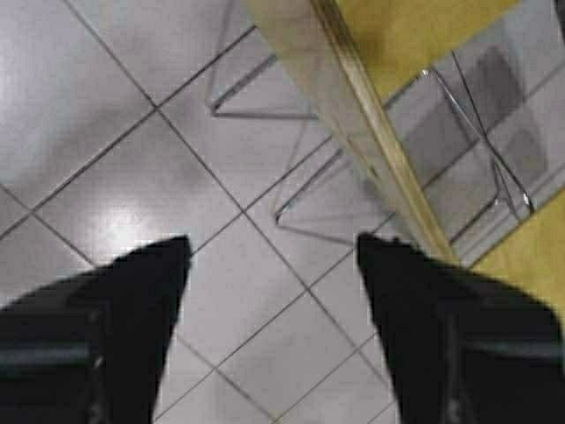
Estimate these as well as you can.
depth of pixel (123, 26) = 95.8cm
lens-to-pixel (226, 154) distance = 112.2cm
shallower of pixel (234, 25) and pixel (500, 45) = pixel (234, 25)
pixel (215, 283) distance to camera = 121.0cm
